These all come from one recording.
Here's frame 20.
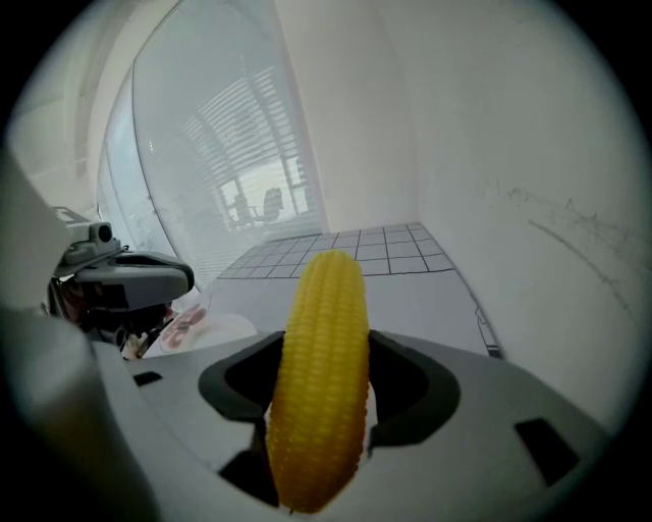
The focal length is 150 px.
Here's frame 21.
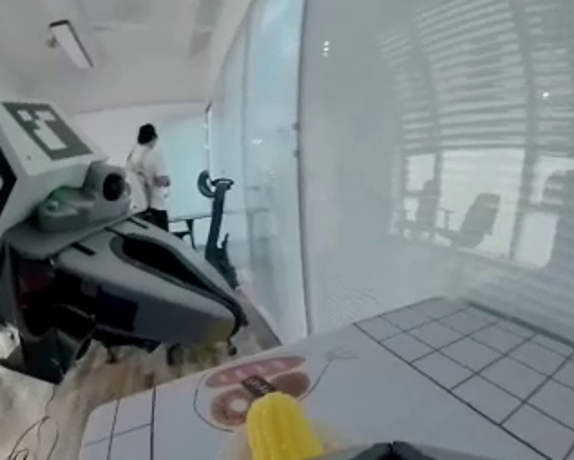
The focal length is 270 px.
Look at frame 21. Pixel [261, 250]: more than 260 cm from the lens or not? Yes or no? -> no
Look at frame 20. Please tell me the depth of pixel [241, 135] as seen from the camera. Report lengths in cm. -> Depth: 39.0 cm.
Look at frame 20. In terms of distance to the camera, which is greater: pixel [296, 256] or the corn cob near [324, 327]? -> I'd go with pixel [296, 256].
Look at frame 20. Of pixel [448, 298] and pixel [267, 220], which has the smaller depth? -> Pixel [448, 298] is the nearer one.
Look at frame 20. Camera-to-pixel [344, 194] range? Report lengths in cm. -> Roughly 41.0 cm from the viewpoint.
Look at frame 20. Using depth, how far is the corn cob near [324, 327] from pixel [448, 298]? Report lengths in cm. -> Roughly 19.7 cm.
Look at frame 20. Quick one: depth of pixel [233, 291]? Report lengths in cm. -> Its depth is about 32.7 cm.
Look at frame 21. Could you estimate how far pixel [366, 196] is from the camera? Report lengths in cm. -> About 73.9 cm from the camera.
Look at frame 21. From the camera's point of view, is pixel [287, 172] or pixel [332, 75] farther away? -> Pixel [287, 172] is the farther one.
